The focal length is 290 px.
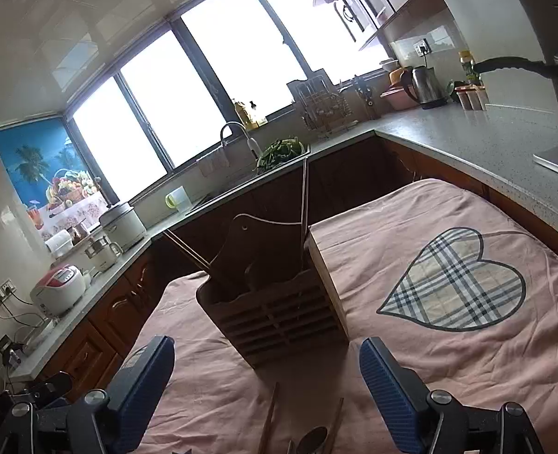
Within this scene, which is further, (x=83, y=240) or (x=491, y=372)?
(x=83, y=240)

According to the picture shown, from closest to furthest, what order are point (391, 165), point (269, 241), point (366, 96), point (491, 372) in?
point (491, 372) < point (269, 241) < point (391, 165) < point (366, 96)

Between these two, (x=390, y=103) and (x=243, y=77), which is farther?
(x=243, y=77)

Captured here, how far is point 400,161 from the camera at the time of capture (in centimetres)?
109.2

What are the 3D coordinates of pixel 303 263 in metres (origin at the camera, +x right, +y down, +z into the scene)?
(0.028, 0.041, 0.322)

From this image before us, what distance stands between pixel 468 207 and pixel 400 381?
477mm

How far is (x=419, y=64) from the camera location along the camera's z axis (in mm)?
1441

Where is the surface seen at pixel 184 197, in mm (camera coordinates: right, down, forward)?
(-667, -221, 1947)

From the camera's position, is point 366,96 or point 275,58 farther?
point 275,58

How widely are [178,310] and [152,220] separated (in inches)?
72.41

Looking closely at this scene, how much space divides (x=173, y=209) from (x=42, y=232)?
1077mm

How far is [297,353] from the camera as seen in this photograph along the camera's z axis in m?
0.35

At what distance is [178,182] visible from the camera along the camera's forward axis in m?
2.12

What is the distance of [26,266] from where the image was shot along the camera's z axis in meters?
1.22

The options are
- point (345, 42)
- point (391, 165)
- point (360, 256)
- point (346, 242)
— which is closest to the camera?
point (360, 256)

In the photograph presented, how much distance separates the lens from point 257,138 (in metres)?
1.92

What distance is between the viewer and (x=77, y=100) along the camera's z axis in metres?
2.01

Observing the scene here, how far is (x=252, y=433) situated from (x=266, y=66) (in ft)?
7.26

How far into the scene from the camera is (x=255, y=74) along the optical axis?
1956mm

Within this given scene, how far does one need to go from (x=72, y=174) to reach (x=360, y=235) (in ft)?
8.13

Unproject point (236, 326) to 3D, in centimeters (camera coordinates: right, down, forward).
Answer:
(-5.2, 12.2, 33.7)

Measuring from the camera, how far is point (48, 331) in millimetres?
927

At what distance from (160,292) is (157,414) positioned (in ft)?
4.38
